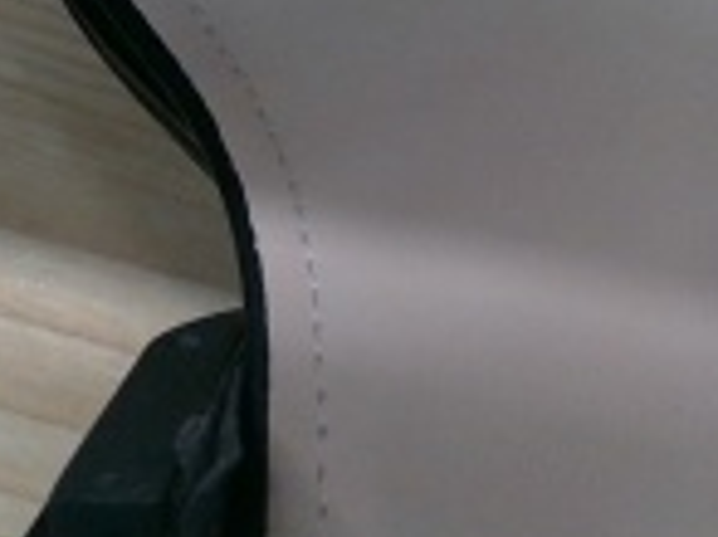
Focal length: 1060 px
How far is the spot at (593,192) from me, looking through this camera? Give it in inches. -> 3.1 inches or so.
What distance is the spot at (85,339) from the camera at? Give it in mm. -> About 129 millimetres.
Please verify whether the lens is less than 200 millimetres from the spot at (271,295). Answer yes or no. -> yes
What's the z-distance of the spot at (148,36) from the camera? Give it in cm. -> 8.7 centimetres.
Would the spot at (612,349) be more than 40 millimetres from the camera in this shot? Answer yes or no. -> yes
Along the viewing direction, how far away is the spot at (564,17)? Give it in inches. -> About 3.3 inches.
